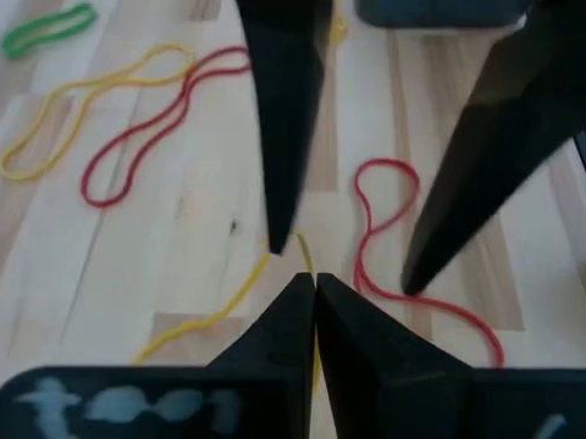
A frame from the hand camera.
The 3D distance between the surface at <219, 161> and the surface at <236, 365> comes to 7.4 inches.
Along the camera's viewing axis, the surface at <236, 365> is 2.4 inches out.
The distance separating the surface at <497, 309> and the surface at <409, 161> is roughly 3.7 inches.
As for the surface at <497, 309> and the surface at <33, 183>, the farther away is the surface at <33, 183>.
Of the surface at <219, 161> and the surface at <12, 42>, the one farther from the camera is the surface at <12, 42>.
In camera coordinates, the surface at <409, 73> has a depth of 10.6 inches.
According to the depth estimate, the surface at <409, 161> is 9.2 inches from the camera.
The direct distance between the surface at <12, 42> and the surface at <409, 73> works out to 11.7 inches.
